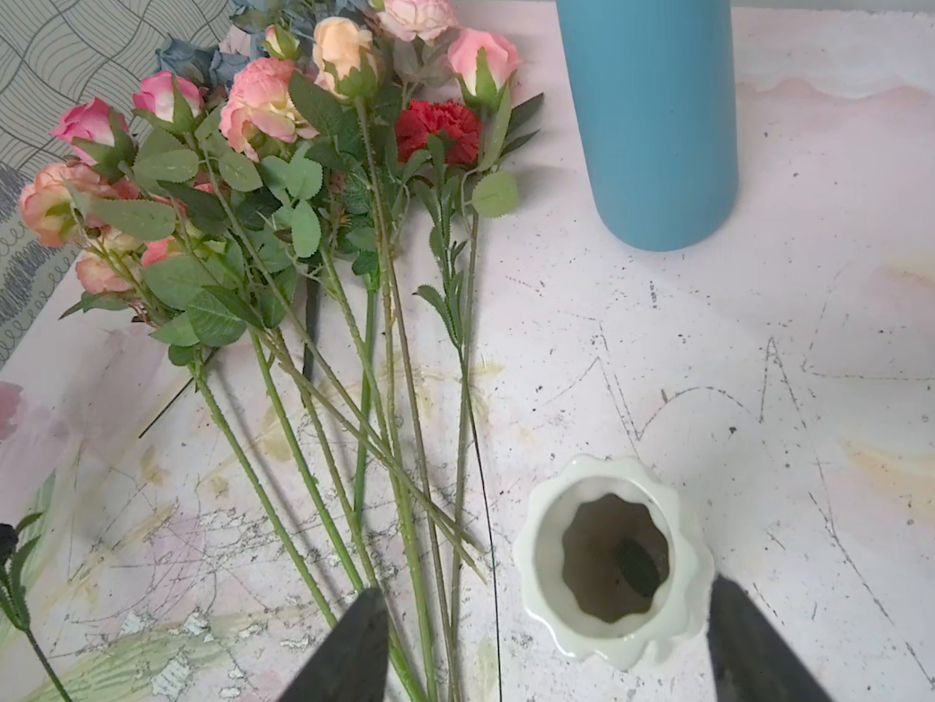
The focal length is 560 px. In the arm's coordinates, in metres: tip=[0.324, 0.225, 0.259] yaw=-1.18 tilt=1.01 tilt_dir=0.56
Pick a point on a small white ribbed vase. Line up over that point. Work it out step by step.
Small white ribbed vase: pixel (613, 643)
Spot straight below the gripper: (605, 625)
Gap right in the picture ≈ 0.002 m
Gap up in the picture ≈ -0.004 m
Picture right, in the arm's axes = (cos(yaw), sin(yaw)) = (cos(-1.18), sin(-1.18)) = (0.381, -0.925)
Picture up, in the arm's axes = (-sin(yaw), cos(yaw)) = (0.925, 0.381)
Move = gap right × picture right + gap up × picture up = 0.002 × (0.381, -0.925) + (-0.004) × (0.925, 0.381) = (-0.003, -0.003) m
New position = tip + move = (0.324, 0.225) + (-0.003, -0.003) = (0.321, 0.222) m
Distance to move = √((-0.003)² + (-0.003)²) = 0.004 m
Already lined up (within 0.02 m)? 0.004 < 0.02, so yes
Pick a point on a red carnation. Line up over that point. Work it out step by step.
Red carnation: pixel (438, 126)
Spot straight below the gripper: (605, 625)
Gap right in the picture ≈ -0.129 m
Gap up in the picture ≈ 0.311 m
Picture right, in the arm's axes = (cos(yaw), sin(yaw)) = (cos(-1.18), sin(-1.18)) = (0.381, -0.925)
Picture up, in the arm's axes = (-sin(yaw), cos(yaw)) = (0.925, 0.381)
Move = gap right × picture right + gap up × picture up = -0.129 × (0.381, -0.925) + 0.311 × (0.925, 0.381) = (0.239, 0.238) m
New position = tip + move = (0.324, 0.225) + (0.239, 0.238) = (0.563, 0.463) m
Distance to move = √(0.239² + 0.238²) = 0.337 m
Already lined up (within 0.02 m)? 0.337 ≥ 0.02, so no
